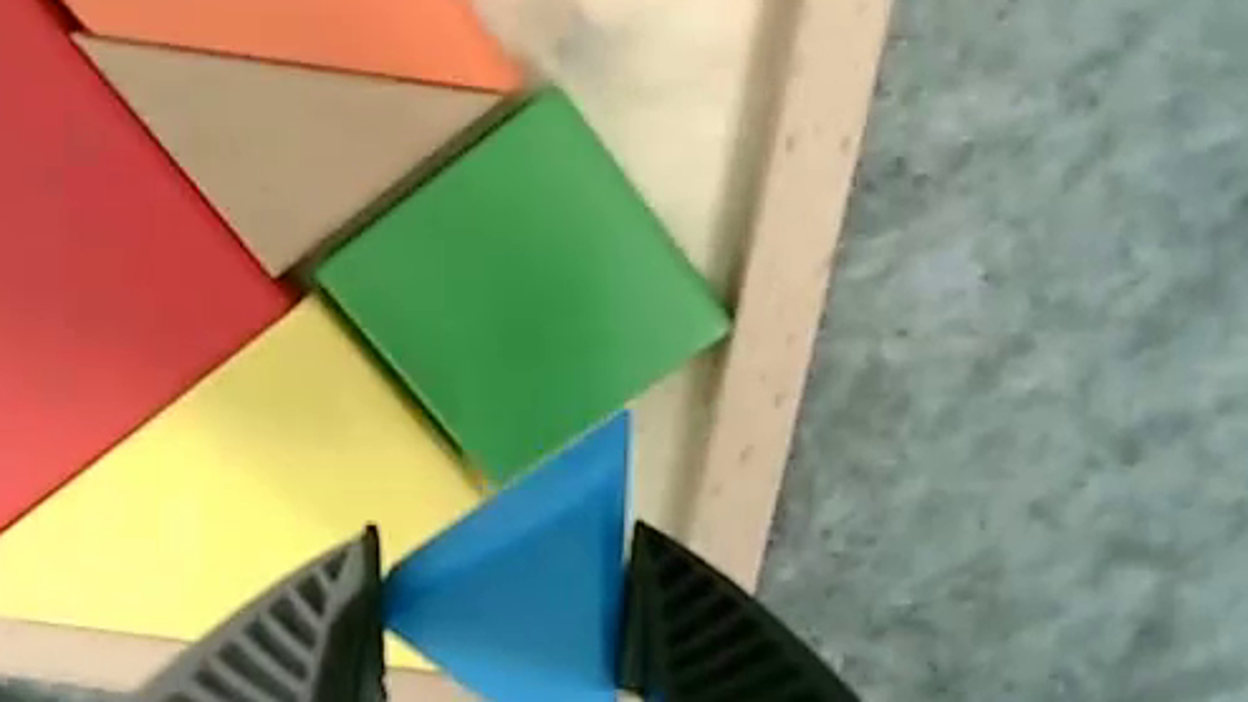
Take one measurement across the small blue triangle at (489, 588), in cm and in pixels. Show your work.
Actual size ≈ 2.3 cm
Endpoints: (387, 582), (624, 598)
Size in the image = √((624 − 387)² + (598 − 582)²) = 238 px
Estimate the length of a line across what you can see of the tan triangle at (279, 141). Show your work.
Actual size ≈ 2.2 cm
Endpoints: (262, 265), (290, 67)
Size in the image = √((290 − 262)² + (265 − 67)²) = 200 px
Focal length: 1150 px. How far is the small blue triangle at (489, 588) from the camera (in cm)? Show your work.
Depth = focal length × actual size / size in the image = 1150 × 2.3 / 238 = 11.1 cm
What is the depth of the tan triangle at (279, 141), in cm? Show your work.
Depth = focal length × actual size / size in the image = 1150 × 2.2 / 200 = 12.7 cm
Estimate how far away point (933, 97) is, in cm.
12.4
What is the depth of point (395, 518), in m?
0.142
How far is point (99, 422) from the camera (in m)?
0.135
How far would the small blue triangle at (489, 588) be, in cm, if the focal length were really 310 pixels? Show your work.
Depth = focal length × actual size / size in the image = 310 × 2.3 / 238 = 3.0 cm
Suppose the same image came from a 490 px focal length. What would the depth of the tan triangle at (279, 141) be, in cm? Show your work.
Depth = focal length × actual size / size in the image = 490 × 2.2 / 200 = 5.4 cm
